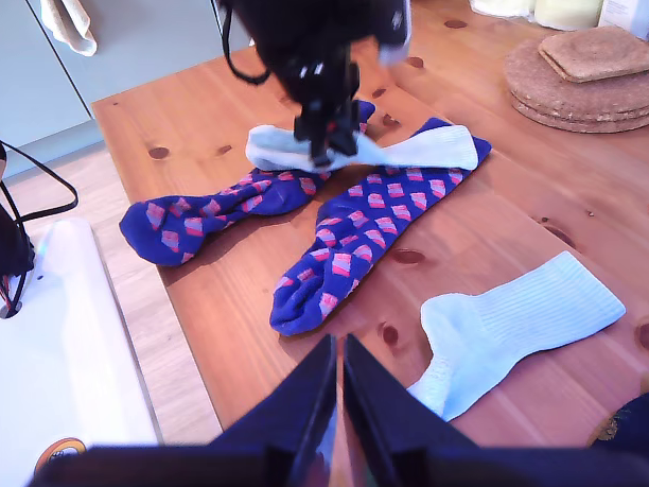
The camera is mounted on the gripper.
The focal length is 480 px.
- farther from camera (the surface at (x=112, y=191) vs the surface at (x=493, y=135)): The surface at (x=112, y=191)
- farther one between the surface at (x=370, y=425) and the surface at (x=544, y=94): The surface at (x=544, y=94)
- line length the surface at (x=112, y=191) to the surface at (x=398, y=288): 1810 millimeters
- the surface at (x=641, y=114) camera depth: 501 millimeters
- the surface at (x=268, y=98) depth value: 666 millimeters
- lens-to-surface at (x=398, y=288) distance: 404 millimeters
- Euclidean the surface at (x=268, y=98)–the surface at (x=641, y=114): 445 millimeters
